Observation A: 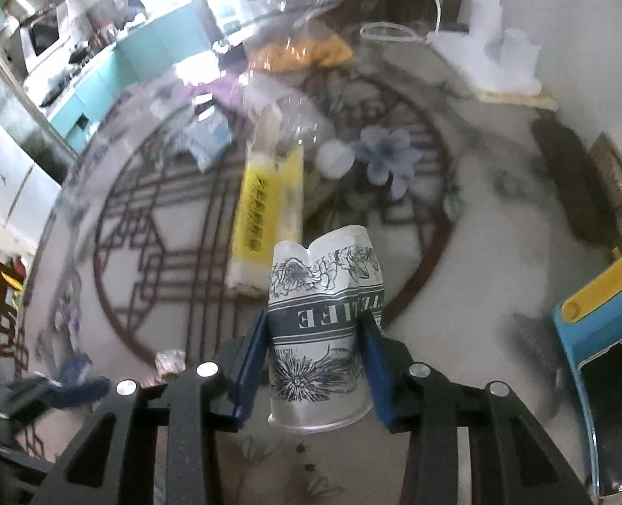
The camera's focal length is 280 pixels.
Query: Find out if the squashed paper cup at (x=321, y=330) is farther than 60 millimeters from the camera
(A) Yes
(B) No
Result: A
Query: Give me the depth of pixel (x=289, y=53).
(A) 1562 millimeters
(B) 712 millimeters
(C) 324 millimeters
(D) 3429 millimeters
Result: C
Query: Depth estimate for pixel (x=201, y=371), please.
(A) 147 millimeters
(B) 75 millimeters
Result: B
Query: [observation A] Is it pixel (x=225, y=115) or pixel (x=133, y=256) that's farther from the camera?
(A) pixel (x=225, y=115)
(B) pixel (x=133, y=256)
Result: A
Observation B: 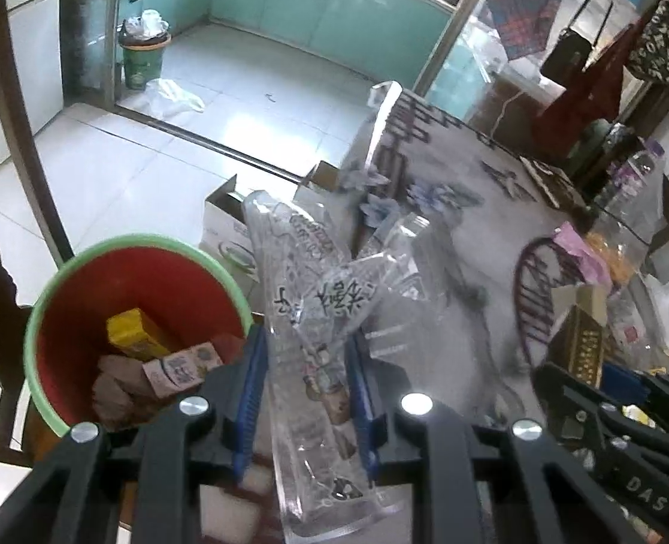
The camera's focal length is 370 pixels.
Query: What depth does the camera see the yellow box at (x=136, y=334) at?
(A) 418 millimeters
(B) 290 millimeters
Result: A
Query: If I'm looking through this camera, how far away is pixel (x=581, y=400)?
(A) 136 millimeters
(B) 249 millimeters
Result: A
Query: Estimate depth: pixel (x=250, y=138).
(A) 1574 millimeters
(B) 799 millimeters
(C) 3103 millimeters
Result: A
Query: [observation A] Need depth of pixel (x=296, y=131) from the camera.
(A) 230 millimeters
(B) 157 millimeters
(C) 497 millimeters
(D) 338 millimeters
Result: A
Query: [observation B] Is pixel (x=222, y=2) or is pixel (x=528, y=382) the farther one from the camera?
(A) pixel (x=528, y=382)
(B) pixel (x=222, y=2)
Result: B
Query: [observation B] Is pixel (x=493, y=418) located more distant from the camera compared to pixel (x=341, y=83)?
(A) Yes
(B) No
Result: B
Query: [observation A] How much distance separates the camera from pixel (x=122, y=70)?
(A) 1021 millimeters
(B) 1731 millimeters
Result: B
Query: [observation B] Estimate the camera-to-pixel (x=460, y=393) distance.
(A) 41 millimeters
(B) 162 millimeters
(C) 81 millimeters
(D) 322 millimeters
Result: D
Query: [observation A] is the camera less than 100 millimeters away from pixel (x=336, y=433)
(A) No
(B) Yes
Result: A
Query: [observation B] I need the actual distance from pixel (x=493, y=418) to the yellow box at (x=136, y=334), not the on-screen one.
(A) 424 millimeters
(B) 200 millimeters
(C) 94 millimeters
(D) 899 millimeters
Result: A
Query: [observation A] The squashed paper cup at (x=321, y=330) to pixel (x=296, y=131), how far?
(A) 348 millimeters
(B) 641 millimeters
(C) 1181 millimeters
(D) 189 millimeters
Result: D
